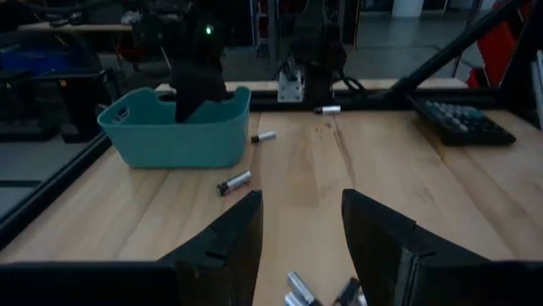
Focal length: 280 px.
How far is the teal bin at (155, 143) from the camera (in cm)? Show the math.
Real size ≈ 18.5 cm
Edge pixels: (103, 127), (247, 127)
Apparent size = 247 - 103 = 144 px
Distance from the camera = focal length × real size / apparent size = 280 × 18.5 / 144 = 36.0 cm
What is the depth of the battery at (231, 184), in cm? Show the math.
Real size ≈ 4.8 cm
Edge pixels: (217, 192), (250, 175)
Apparent size = √((250 - 217)² + (192 - 175)²) = 37 px
Distance from the camera = focal length × real size / apparent size = 280 × 4.8 / 37 = 36.3 cm
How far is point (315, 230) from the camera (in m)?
0.30
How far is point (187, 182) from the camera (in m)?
0.37
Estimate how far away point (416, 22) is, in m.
5.27
